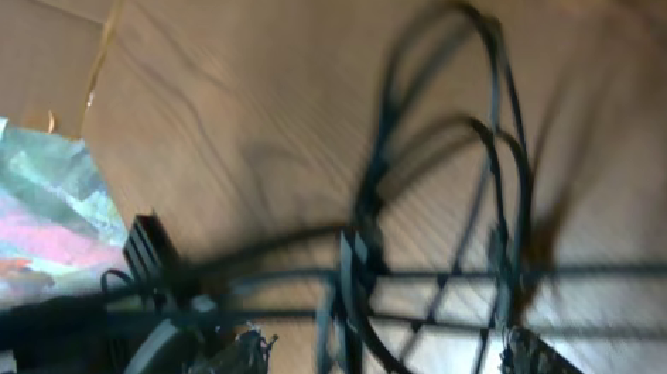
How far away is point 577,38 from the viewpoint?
0.812 feet

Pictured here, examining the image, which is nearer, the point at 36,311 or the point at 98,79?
the point at 36,311

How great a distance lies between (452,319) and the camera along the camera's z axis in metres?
0.281

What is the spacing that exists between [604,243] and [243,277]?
1.064 feet

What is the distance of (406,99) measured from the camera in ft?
1.086

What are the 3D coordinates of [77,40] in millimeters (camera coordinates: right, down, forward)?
(-414, -238, 792)

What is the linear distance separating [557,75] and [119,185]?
24.97 inches

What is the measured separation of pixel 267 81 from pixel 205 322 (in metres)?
0.248

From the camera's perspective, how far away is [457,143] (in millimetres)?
295

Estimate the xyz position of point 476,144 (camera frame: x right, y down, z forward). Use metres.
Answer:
(0.091, -0.027, 0.285)

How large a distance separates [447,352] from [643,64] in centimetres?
19.7

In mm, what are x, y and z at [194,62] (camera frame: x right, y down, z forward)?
(-166, -150, 577)

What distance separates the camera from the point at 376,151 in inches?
13.60

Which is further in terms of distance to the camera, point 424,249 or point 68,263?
point 68,263

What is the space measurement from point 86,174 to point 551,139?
2.958 feet

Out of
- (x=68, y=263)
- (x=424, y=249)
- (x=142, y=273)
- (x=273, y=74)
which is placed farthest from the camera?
(x=68, y=263)

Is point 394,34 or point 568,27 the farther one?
point 394,34

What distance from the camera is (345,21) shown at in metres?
0.389

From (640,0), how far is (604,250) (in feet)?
0.430

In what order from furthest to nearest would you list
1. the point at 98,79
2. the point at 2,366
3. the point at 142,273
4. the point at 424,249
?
the point at 98,79
the point at 142,273
the point at 2,366
the point at 424,249

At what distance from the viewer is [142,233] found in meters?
0.579

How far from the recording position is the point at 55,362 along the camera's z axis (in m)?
0.372

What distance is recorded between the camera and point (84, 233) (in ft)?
3.267
